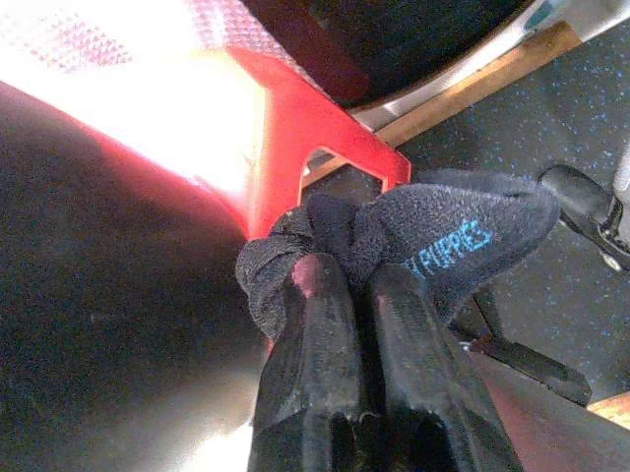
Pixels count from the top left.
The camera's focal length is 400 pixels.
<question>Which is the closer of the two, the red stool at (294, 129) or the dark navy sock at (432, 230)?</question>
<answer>The dark navy sock.</answer>
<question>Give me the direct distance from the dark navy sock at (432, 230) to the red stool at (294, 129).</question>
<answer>244 millimeters.</answer>
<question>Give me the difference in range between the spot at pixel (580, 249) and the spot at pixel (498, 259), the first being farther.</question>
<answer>497 millimeters.</answer>
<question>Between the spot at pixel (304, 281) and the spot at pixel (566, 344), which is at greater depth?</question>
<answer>The spot at pixel (566, 344).</answer>
